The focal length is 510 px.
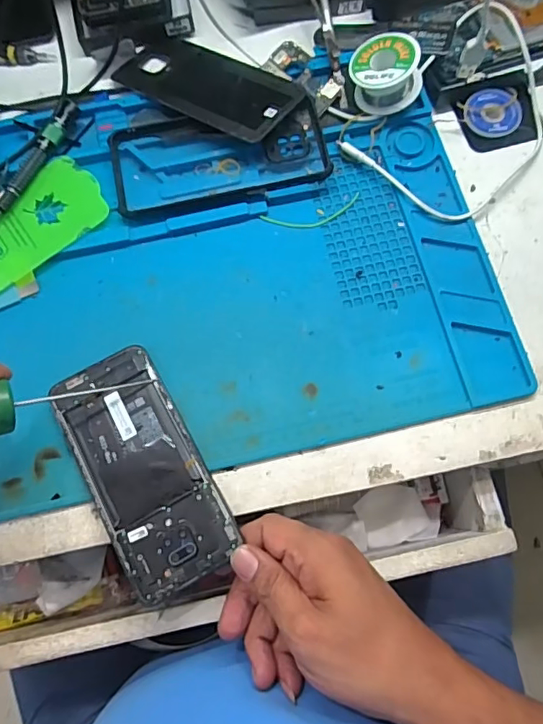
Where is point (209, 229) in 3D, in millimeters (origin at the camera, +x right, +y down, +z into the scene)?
(-49, -105, 405)

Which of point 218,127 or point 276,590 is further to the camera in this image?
point 218,127

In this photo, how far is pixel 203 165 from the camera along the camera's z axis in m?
0.42

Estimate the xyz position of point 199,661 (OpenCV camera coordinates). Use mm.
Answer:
(-49, 204, 347)

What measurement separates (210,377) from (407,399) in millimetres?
142

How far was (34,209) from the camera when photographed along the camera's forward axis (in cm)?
40.3

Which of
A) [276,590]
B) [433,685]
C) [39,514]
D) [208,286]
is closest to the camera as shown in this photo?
[433,685]

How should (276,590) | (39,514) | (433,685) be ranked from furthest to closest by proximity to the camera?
(39,514) → (276,590) → (433,685)

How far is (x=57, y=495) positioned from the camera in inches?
13.74

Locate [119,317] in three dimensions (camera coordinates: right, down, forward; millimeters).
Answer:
(-116, -34, 391)

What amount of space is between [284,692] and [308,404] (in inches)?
7.06

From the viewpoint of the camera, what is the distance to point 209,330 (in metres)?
0.39

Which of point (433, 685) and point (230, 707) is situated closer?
point (433, 685)

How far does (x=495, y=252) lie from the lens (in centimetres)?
40.2

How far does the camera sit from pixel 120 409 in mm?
355

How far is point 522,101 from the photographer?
0.43m

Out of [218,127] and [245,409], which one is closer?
[245,409]

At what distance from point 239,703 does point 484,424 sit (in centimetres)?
24.0

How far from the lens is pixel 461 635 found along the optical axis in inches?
18.75

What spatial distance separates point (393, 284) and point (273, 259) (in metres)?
0.09

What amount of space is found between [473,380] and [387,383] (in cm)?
6.1

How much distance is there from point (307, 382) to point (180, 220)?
162 millimetres

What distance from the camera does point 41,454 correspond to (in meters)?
0.36
